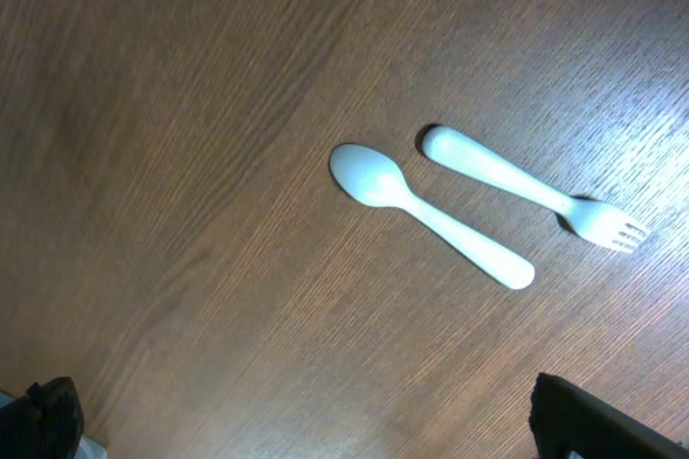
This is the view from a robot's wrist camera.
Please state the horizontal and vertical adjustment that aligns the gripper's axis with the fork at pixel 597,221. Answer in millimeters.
It's 189 mm right and 33 mm down in the gripper's frame.

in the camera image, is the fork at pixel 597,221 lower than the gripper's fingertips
No.

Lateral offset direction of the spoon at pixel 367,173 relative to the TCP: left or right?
Right for the spoon at pixel 367,173.

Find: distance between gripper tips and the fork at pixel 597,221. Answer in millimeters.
About 268 mm.

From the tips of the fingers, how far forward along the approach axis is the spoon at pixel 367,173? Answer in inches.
It's 8.0 in.

